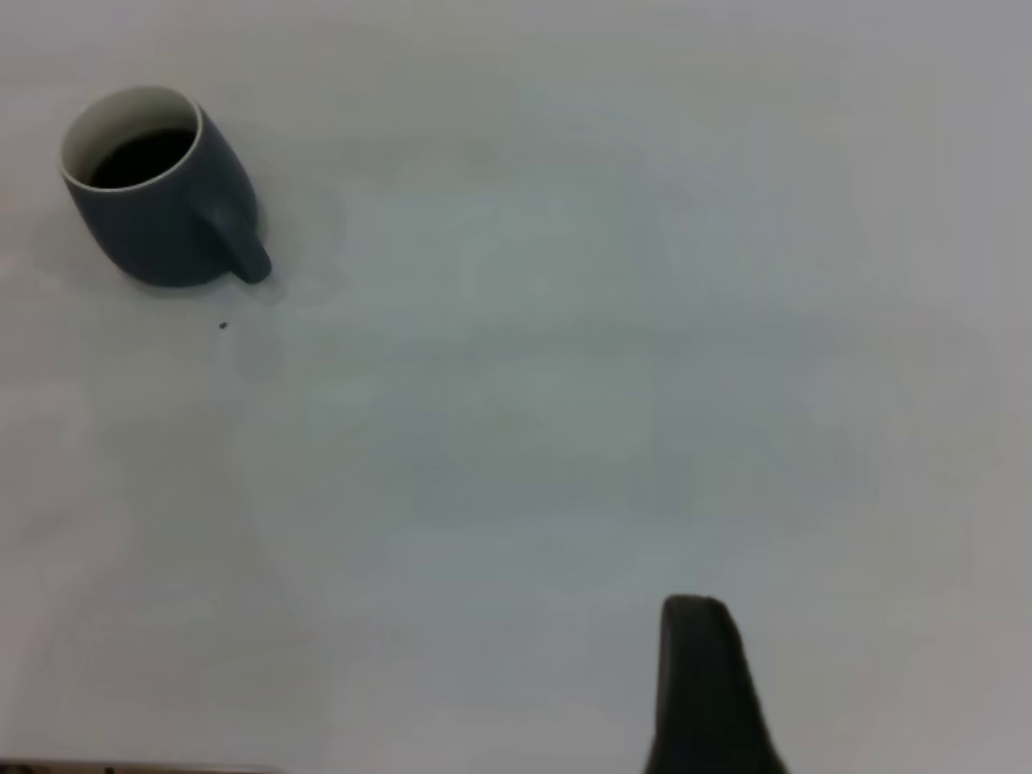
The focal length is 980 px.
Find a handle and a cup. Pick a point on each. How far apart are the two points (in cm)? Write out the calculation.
Handle: pixel (249, 258), depth ~ 57.7 cm
Cup: pixel (158, 186), depth ~ 53.3 cm
Gap across the image ~ 4.9 cm
Depth gap = 57.7 - 53.3 = 4.4 cm
Straight-line distance = sqrt(gap across the image**2 + depth gap**2) = sqrt(4.9**2 + 4.4**2) = 6.6 cm
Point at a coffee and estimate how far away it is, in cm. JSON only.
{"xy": [152, 153], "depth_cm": 61.1}
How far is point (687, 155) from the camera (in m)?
0.628
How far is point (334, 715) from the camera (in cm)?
47.0
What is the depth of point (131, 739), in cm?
47.0
